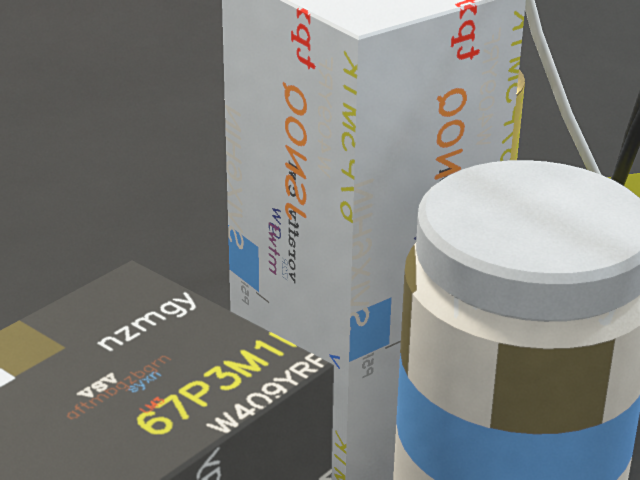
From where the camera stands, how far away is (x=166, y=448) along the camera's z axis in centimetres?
26.0

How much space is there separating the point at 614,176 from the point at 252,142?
21.8 centimetres

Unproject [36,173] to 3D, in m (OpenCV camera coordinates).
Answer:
(-0.149, -0.035, 0.699)

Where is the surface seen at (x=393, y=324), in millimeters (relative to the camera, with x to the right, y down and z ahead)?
(24, 28, 440)

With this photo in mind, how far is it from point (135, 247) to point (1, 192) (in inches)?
3.60

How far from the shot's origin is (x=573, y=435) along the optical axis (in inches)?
14.21

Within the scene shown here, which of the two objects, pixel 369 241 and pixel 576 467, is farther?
pixel 369 241

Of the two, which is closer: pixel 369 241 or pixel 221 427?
pixel 221 427

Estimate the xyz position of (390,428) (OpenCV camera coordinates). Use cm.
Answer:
(2.5, 6.6, 46.4)

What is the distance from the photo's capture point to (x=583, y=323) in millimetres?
347

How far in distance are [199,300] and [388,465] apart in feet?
0.615

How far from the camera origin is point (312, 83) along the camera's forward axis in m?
0.401

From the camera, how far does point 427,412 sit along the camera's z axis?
1.227 feet

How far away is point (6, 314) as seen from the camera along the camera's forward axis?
58.7cm

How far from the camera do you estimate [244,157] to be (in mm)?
448

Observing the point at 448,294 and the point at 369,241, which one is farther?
the point at 369,241

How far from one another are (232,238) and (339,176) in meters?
0.079

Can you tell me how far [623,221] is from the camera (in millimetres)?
361

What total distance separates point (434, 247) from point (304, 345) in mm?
113

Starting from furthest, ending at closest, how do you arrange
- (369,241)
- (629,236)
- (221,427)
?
(369,241) → (629,236) → (221,427)

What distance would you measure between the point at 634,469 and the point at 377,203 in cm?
16.9

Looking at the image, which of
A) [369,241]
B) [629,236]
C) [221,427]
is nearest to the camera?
[221,427]

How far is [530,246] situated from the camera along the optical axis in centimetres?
34.9
